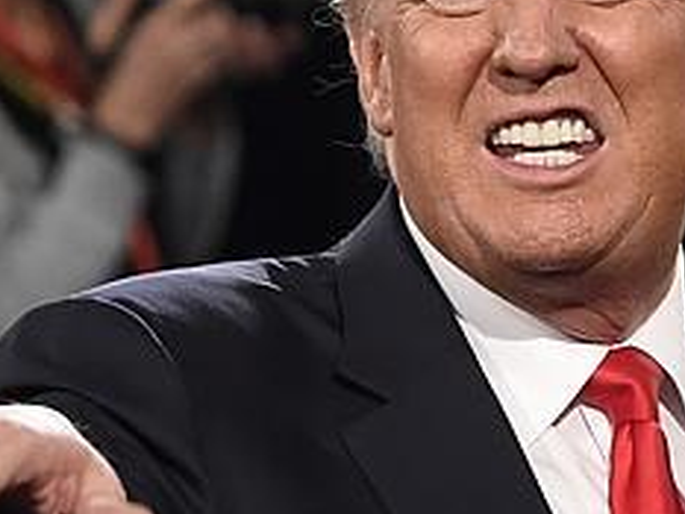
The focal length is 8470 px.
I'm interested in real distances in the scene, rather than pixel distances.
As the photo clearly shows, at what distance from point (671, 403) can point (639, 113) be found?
22 cm

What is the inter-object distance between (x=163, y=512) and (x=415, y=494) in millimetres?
181

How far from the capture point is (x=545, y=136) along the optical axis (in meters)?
4.92

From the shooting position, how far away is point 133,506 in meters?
4.01

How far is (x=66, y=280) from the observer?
8374mm

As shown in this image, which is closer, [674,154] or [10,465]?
[10,465]

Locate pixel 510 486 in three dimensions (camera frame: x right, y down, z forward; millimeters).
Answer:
(94, 128, 4747)

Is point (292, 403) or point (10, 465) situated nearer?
point (10, 465)

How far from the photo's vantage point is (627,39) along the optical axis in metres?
4.93

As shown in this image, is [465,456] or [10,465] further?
[465,456]

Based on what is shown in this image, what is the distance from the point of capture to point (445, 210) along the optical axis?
4957mm

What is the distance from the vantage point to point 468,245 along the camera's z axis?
4.96 m

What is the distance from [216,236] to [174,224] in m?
0.27

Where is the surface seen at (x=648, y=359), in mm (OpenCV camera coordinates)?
(182, 61, 5040)

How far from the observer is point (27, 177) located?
8.63 metres

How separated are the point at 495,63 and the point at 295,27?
443 centimetres

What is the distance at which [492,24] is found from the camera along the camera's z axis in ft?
16.0

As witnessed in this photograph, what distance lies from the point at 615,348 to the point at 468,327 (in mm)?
91

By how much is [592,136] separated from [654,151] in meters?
0.07

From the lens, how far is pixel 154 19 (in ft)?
28.9

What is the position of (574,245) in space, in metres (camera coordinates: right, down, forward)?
(0.13, -0.01, 4.91)
